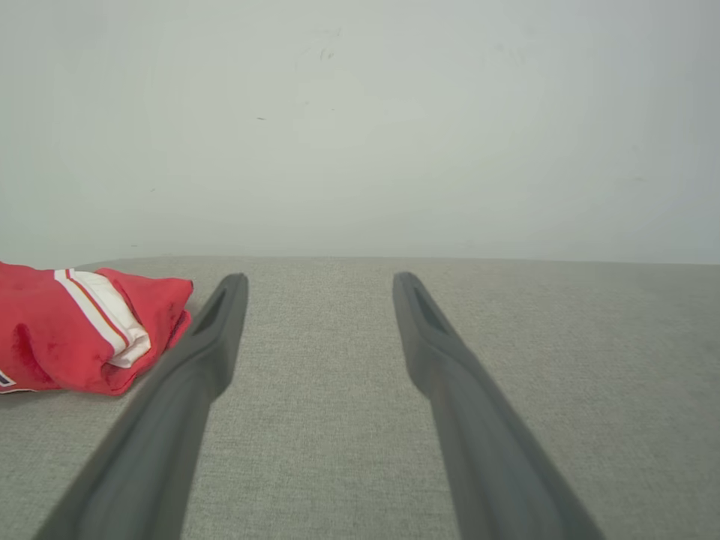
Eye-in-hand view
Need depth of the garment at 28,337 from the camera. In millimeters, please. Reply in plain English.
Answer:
The garment at 28,337 is at a depth of 240 mm.
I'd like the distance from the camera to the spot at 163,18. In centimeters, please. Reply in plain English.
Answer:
The spot at 163,18 has a depth from the camera of 50.3 cm.
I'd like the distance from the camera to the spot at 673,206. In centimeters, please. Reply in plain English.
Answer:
The spot at 673,206 sits 68.0 cm from the camera.
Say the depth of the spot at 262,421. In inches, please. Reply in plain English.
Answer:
The spot at 262,421 has a depth from the camera of 9.8 in.
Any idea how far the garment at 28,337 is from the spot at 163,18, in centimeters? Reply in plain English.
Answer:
Taking depth into account, the garment at 28,337 and the spot at 163,18 are 50.4 cm apart.
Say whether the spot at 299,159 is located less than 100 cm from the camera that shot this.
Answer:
yes
